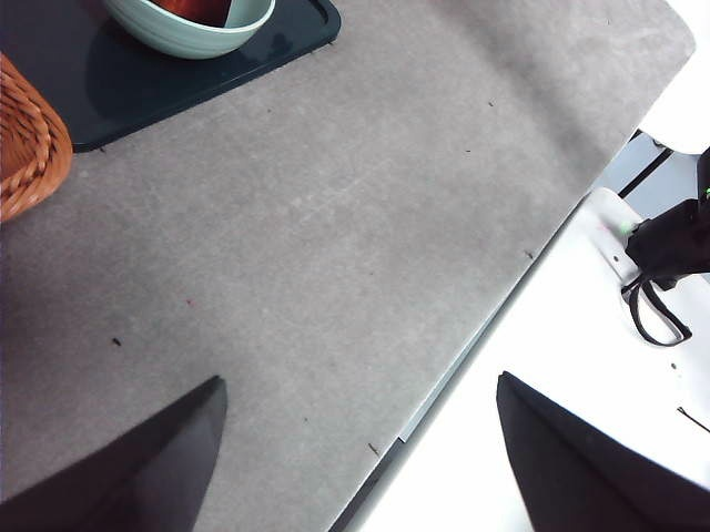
- Find the distance between the point at (200, 29) and the camera. Measure in centimetres.
- 30.7 cm
- Say whether the point at (530, 202) is located less than 58 cm from the camera that shot this. Write 1 for yes and 0 for no.
- 1
- Out of the point at (397, 128) and the point at (445, 411), which one is the farther away?
- the point at (397, 128)
- Which one is more distant from the lens: the point at (152, 348) or the point at (357, 367)?
- the point at (357, 367)
- At what distance from the camera does the point at (127, 261) appear, in centimetres?
- 29.0 cm
